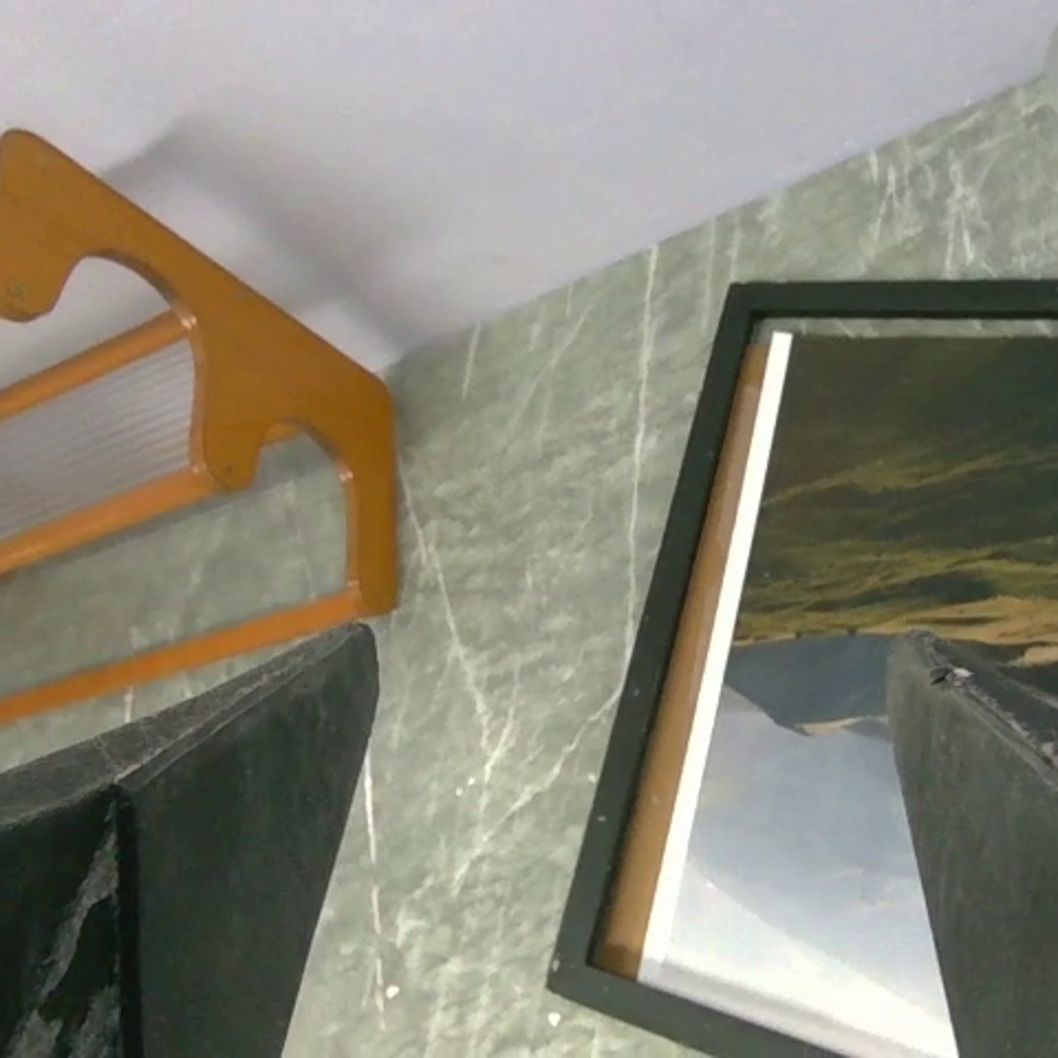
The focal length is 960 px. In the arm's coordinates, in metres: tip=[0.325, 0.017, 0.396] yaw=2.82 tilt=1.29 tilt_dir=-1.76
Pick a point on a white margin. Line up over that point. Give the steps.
White margin: pixel (666, 893)
Spot straight below the gripper: (979, 833)
Offset right in the picture ≈ -0.168 m
Offset up in the picture ≈ -0.027 m
Picture right, in the arm's axes = (cos(yaw), sin(yaw)) = (cos(2.82), sin(2.82)) = (-0.949, 0.316)
Picture up, in the arm's axes = (-sin(yaw), cos(yaw)) = (-0.316, -0.949)
Move = offset right * picture right + offset up * picture up = -0.168 * (-0.949, 0.316) + (-0.027) * (-0.316, -0.949) = (0.168, -0.027) m
New position = tip + move = (0.325, 0.017) + (0.168, -0.027) = (0.493, -0.010) m
Length of the move = sqrt(0.168^2 + (-0.027)^2) = 0.170 m
Lined up already (within 0.02 m)? 0.170 >= 0.02, so no
